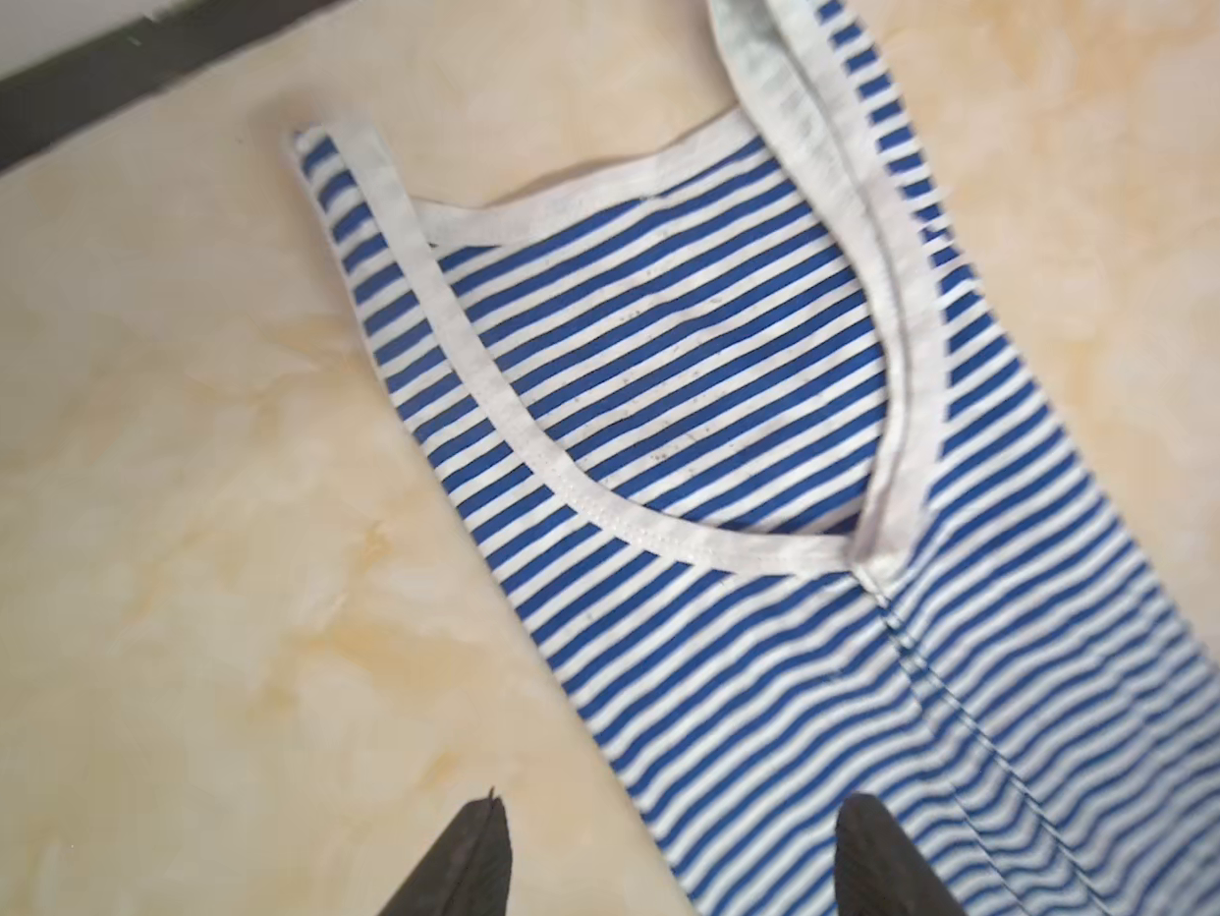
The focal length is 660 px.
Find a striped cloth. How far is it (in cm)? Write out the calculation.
Pixel: (685, 354)
Opposite edges: (611, 763), (1095, 482)
Size in pixels = sqrt((1095 - 611)**2 + (763 - 482)**2) = 560 px
Physical size ~ 20.4 cm
Distance = focal length * physical size / size in pixels = 660 * 20.4 / 560 = 24.0 cm
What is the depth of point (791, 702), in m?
0.236
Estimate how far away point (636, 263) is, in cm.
23.6
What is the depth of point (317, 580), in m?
0.224
